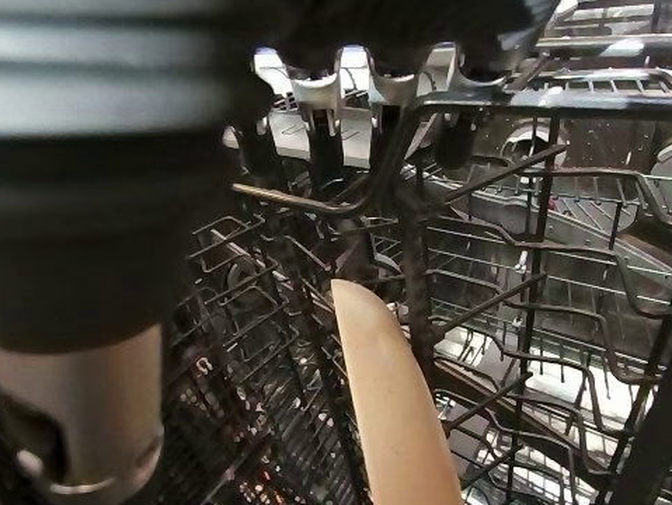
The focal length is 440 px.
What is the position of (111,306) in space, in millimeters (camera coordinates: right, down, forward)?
(-32, 8, 62)

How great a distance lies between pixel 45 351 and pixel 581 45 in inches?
9.36

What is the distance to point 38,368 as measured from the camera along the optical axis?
0.063 meters

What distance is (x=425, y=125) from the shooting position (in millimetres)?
139

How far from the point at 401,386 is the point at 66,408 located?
0.310 feet

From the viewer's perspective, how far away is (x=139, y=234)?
0.189 feet

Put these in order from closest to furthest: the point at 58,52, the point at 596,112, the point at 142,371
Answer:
the point at 58,52, the point at 142,371, the point at 596,112

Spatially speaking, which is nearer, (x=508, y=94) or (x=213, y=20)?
(x=213, y=20)

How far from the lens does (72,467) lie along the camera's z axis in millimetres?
74

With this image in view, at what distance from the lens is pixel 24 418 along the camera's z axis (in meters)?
0.067

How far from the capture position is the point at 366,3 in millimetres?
71

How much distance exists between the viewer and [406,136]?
0.409 ft

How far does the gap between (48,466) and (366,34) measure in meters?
0.091

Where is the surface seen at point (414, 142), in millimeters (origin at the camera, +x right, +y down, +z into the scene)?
(25, -35, 148)

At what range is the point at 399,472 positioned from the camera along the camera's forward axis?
0.123 meters

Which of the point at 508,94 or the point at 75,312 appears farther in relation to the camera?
the point at 508,94
